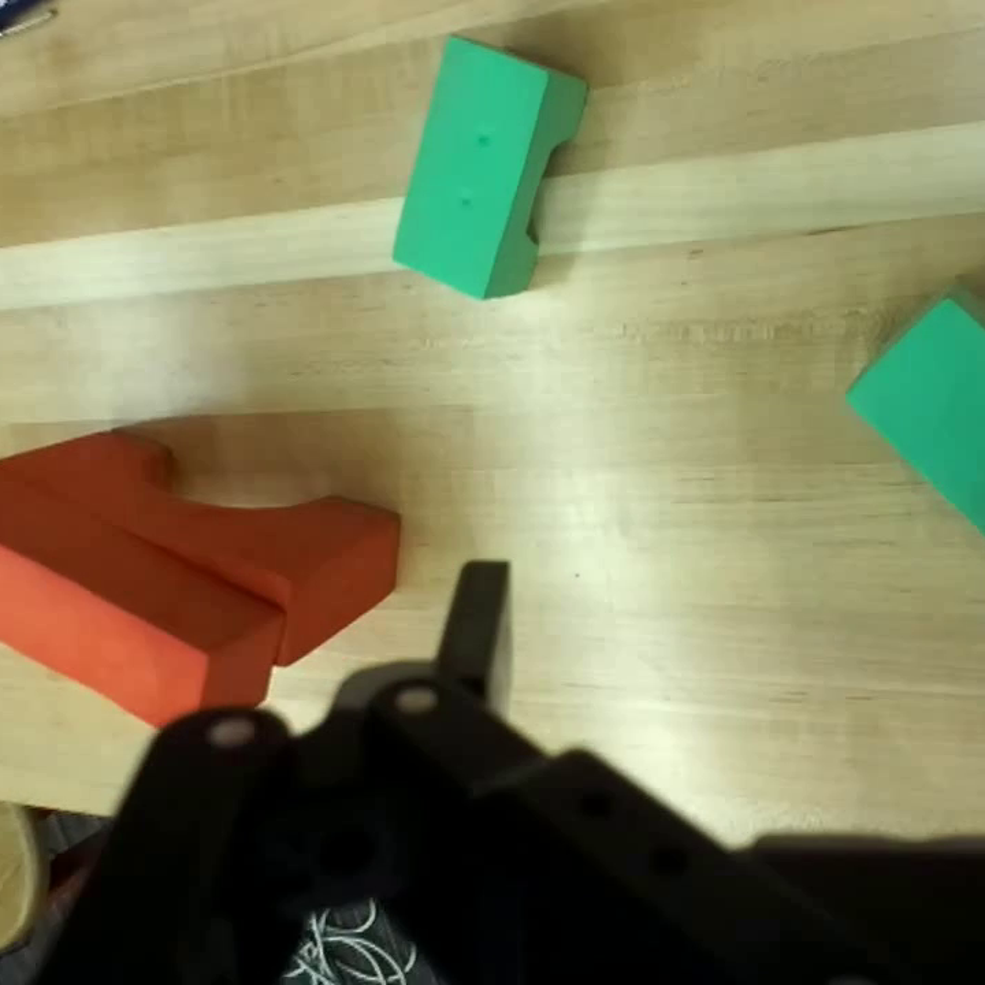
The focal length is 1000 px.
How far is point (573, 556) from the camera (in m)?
0.39
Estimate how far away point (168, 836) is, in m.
0.09
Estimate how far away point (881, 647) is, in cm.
35.6
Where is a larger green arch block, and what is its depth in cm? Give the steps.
Pixel: (504, 107)
Edges: (450, 284), (520, 59)
Apparent size = √((520 - 450)² + (284 - 59)²) = 236 px
Real size ≈ 7.4 cm
Distance = focal length × real size / apparent size = 1000 × 7.4 / 236 = 31.4 cm
